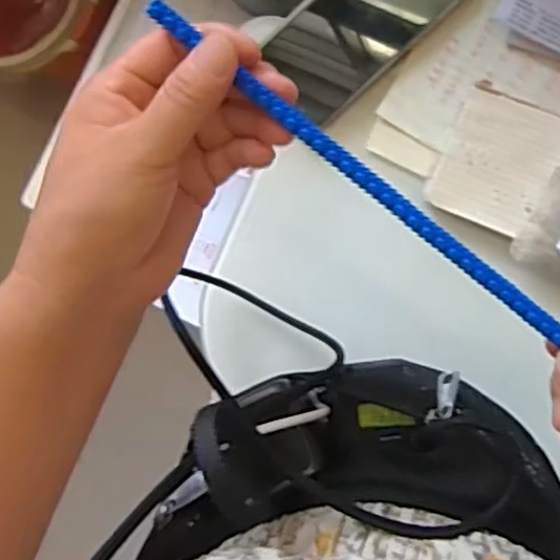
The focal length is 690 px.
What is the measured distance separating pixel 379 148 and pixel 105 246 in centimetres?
26.2

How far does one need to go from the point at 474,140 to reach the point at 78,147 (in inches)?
11.18

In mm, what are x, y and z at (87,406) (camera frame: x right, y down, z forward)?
(-79, 50, 310)

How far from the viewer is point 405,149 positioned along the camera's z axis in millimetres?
472

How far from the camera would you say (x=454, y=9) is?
456 mm

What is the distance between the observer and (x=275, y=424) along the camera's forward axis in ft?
1.08

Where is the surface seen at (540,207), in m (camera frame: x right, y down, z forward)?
(0.171, -0.048, 0.435)

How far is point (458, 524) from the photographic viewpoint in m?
0.32

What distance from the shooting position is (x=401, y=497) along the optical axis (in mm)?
337

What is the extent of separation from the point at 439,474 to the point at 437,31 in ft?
0.97

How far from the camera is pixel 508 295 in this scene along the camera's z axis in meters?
0.27

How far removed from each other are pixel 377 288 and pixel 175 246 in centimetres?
27.5

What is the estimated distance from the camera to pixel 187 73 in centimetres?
25.8

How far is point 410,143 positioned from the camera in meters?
0.47

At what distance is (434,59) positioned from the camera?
46.4cm

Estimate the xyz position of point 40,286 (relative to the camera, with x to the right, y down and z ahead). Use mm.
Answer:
(-87, 1, 270)

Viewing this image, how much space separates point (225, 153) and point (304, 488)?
0.503 ft
